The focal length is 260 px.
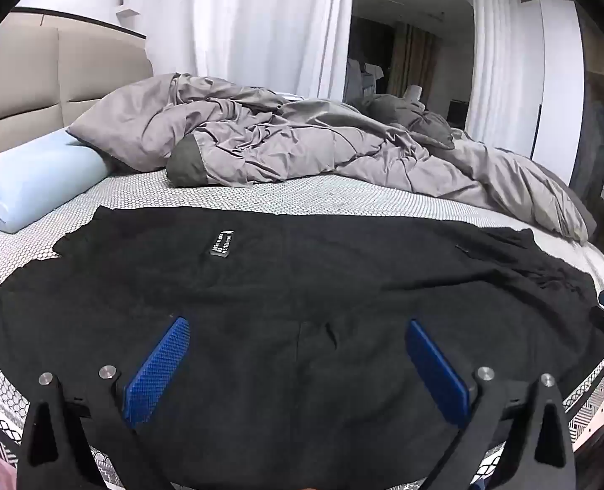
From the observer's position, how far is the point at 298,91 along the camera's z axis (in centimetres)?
162.6

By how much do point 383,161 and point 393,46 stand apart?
345.1 centimetres

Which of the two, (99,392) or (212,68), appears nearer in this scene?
(99,392)

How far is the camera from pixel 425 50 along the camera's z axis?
2.69 m

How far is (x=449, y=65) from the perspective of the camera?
2538 millimetres

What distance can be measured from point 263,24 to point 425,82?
2797 millimetres

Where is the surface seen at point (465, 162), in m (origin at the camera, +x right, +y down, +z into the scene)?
(0.567, -0.286, 0.741)

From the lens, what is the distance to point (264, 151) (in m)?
0.65

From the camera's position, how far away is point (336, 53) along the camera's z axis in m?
1.46

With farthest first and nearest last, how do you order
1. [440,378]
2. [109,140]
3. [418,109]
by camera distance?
1. [418,109]
2. [109,140]
3. [440,378]

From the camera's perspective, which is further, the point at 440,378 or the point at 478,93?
the point at 478,93

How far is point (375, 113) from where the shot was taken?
0.93 m

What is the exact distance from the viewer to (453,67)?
249.8cm

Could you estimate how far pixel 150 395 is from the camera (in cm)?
6.8

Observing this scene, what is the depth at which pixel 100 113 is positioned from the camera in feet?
1.66

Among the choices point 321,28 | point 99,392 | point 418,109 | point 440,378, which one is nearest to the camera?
point 99,392

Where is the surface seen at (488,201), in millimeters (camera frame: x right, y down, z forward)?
(637, -148, 714)

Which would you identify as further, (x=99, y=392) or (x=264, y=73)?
(x=264, y=73)

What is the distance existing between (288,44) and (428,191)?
155.7 centimetres

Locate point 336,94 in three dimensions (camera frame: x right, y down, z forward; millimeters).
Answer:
(256, -1089, 1647)

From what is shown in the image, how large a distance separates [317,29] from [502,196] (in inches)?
63.29

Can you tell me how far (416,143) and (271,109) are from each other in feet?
1.70

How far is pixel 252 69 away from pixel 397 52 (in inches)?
101.72
